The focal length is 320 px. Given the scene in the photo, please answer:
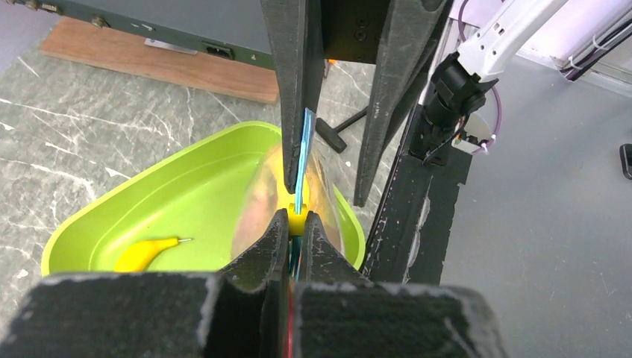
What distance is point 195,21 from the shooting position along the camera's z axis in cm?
32.4

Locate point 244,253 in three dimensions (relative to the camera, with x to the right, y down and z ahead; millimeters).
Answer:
(-21, 22, 94)

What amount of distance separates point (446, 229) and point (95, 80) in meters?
0.668

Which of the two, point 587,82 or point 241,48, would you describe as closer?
point 241,48

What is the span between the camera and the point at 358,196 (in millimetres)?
133

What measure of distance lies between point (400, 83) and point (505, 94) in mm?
669

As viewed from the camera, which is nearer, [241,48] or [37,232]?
[241,48]

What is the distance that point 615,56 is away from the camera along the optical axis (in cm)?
73.1

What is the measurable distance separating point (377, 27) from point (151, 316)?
0.503ft

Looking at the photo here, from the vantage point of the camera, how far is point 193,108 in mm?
575

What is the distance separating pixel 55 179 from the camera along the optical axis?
1.630 feet

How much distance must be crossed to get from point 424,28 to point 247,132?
0.406 metres

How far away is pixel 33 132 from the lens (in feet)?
1.721

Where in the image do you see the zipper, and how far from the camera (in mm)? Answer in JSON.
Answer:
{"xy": [301, 156], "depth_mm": 131}

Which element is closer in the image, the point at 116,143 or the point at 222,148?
the point at 222,148

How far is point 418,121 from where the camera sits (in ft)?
1.967

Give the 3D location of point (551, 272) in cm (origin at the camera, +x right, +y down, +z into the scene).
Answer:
(38.1, 15.2, 51.7)

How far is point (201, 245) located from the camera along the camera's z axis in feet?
1.563
